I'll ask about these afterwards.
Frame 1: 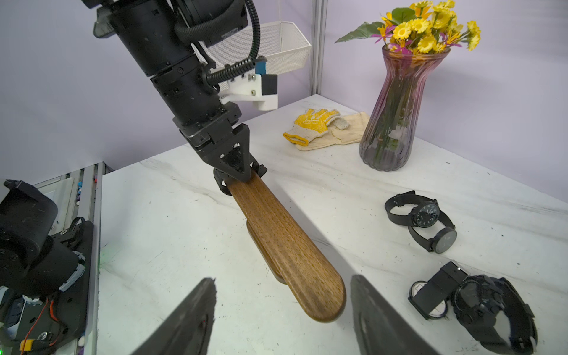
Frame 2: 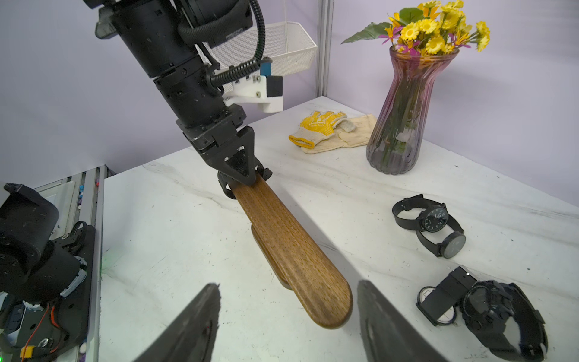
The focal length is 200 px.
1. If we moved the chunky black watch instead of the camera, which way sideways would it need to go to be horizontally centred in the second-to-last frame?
left
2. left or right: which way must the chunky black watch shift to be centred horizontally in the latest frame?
left
